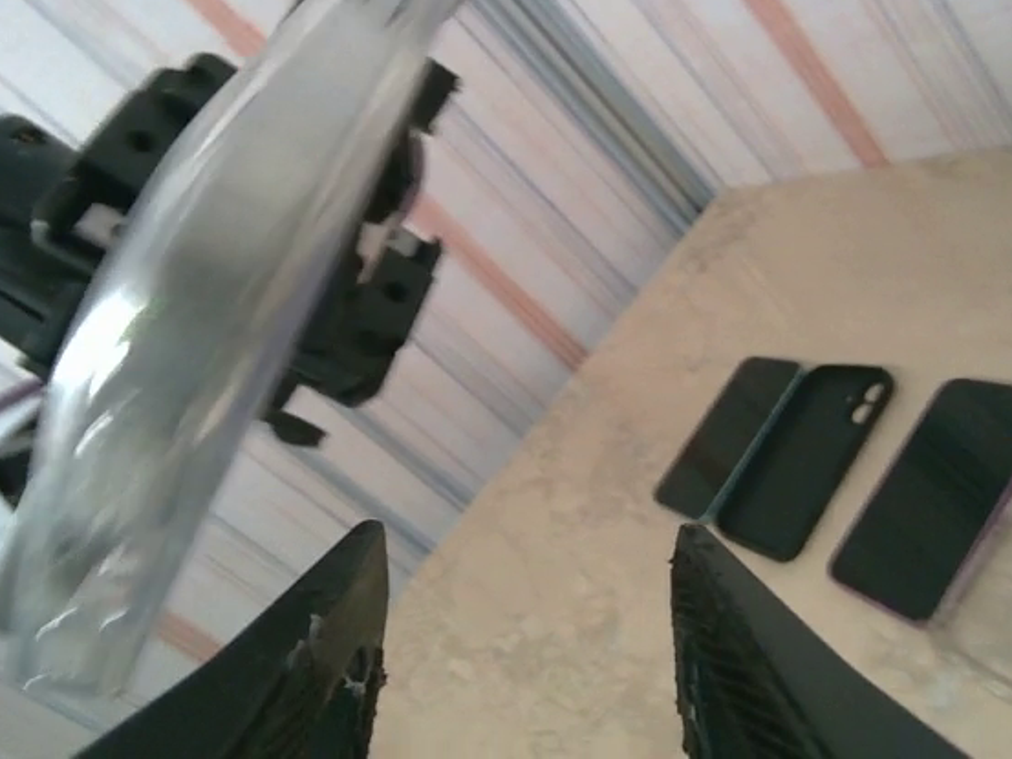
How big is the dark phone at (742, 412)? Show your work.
Actual size ≈ 14.5 cm
Endpoints: (677, 510), (779, 358)
Size in pixels = √((779 − 677)² + (510 − 358)²) = 183 px
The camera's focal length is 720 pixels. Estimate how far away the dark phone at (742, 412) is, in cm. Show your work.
Depth = focal length × actual size ÷ size in pixels = 720 × 14.5 ÷ 183 = 57.0 cm
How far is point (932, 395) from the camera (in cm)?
45.0
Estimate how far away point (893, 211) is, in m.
0.614
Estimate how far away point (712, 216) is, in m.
0.872
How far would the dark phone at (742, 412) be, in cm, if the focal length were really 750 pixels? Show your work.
Depth = focal length × actual size ÷ size in pixels = 750 × 14.5 ÷ 183 = 59.4 cm
